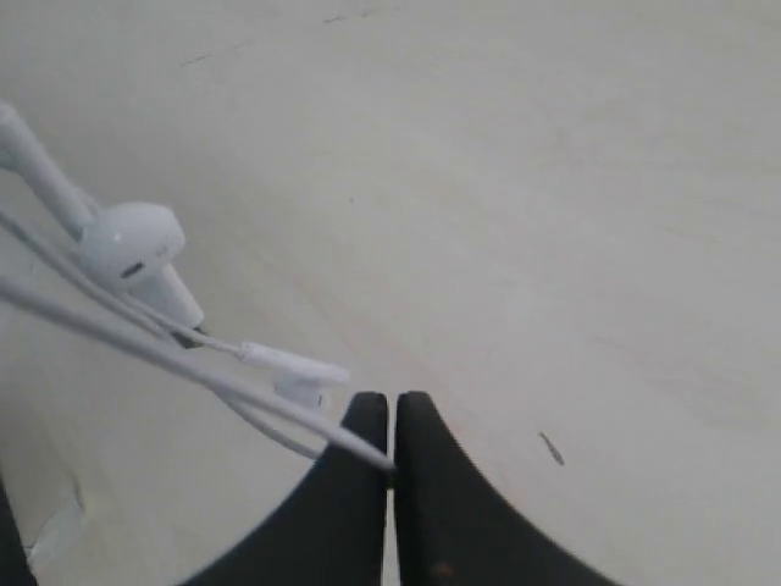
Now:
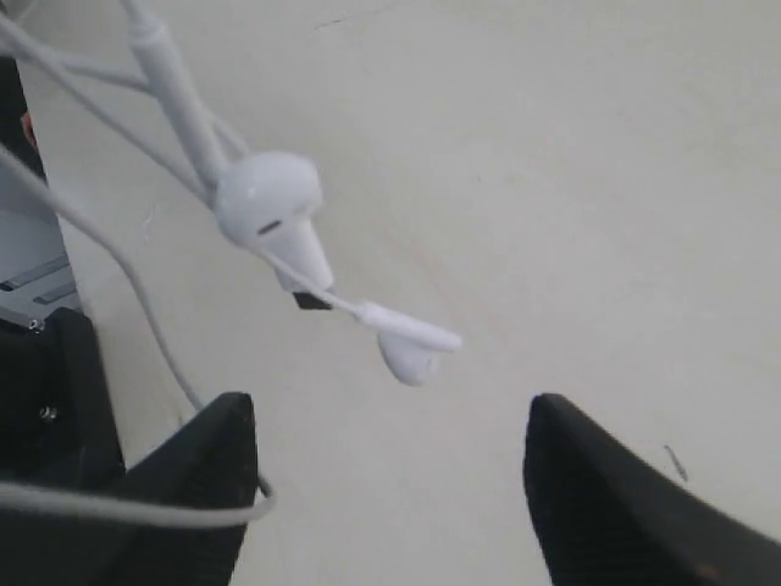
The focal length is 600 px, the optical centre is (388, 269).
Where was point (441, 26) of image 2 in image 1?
[302, 55]
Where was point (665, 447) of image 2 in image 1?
[539, 435]
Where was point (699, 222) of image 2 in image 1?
[549, 220]
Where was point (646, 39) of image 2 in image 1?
[487, 54]
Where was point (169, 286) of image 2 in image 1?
[52, 348]
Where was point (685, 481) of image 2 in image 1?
[561, 465]
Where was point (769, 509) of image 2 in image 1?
[635, 480]
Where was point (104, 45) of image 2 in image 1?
out of view
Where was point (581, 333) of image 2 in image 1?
[457, 339]
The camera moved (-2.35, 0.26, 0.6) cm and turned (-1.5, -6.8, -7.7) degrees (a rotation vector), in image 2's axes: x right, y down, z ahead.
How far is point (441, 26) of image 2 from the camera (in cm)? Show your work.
Same point in image 1: (302, 55)
Lens distortion: small
With the camera's turn undone = (302, 55) rotated by (1.5, 6.8, 7.7) degrees = (404, 34)
Shift in x = 404 - 441 = -37 px
Pixels from centre = 404 - 388 = 16 px
Depth = (focal length * move right - pixels from centre * move ahead) / shift = (600 * (-2.35) - 16 * 0.6) / (-37) = (-1410 - 9.6) / (-37) = -1419.6 / (-37) = 38.4 cm
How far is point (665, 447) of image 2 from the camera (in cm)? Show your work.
Same point in image 1: (539, 435)
Lens distortion: small
With the camera's turn undone = (539, 435) rotated by (1.5, 6.8, 7.7) degrees = (592, 448)
Shift in x = 592 - 665 = -73 px
Pixels from centre = 592 - 388 = 204 px
Depth = (focal length * move right - pixels from centre * move ahead) / shift = (600 * (-2.35) - 204 * 0.6) / (-73) = (-1410 - 122.4) / (-73) = -1532.4 / (-73) = 21.0 cm
